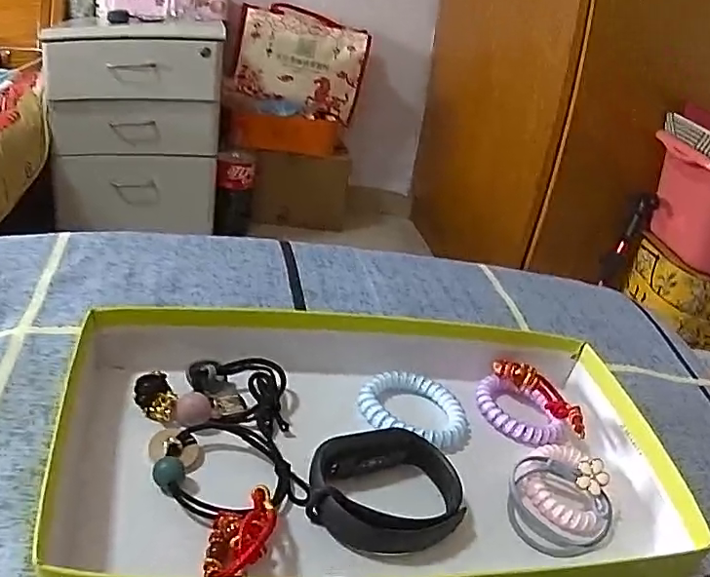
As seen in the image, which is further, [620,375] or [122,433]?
[620,375]

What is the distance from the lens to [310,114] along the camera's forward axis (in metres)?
1.619

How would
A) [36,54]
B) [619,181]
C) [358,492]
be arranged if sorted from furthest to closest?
1. [36,54]
2. [619,181]
3. [358,492]

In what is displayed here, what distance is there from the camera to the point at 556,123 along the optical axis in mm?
1070

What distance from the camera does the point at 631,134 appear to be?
106.7 centimetres

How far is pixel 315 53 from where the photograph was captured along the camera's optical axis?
5.083ft

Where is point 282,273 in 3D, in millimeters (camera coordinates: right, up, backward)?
(-47, 10, -390)

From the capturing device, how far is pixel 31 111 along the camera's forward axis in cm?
115.1

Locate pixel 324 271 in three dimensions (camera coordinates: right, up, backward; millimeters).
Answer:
(-20, 11, -401)

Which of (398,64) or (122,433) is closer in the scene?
(122,433)

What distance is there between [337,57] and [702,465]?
145.7 cm

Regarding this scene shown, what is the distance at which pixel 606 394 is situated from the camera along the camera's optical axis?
0.316 meters

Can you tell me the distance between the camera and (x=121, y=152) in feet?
4.173

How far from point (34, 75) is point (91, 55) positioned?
0.261 metres

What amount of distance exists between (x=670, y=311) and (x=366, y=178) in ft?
3.583

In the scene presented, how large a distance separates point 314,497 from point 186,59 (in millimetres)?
1187

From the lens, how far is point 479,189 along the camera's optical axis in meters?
1.404

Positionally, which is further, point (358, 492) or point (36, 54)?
point (36, 54)

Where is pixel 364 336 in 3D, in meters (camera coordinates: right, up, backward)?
(0.005, -0.024, -0.306)

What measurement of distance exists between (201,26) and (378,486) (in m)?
1.275

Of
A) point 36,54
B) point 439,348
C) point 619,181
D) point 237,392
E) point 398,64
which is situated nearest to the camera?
point 237,392

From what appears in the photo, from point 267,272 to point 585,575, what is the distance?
0.870 feet

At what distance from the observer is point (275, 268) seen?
1.293 feet
